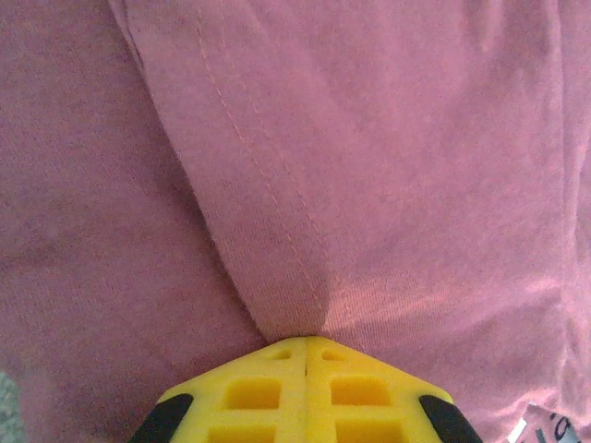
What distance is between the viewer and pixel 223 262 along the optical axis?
0.291ft

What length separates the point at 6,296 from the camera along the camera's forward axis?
7.1 cm

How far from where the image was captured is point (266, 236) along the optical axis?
8.9 centimetres

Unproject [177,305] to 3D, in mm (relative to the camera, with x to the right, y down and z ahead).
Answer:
(-28, 19, 84)

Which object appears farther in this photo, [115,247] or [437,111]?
[437,111]

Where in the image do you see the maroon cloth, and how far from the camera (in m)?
(369,166), 0.103 m

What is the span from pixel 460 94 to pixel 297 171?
6.7 cm

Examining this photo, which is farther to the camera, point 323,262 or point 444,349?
point 444,349

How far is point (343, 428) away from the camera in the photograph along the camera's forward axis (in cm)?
5.8

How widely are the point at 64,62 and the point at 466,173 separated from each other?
115mm

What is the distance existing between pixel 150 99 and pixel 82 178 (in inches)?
0.93

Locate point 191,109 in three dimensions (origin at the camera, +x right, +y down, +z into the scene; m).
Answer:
(-0.025, -0.026, 0.084)

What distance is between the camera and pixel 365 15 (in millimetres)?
102

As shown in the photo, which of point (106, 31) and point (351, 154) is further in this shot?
point (351, 154)

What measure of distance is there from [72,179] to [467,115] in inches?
4.53

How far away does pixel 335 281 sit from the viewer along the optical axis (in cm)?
9.3

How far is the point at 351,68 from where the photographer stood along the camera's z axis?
0.101 m

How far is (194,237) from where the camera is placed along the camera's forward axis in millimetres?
87
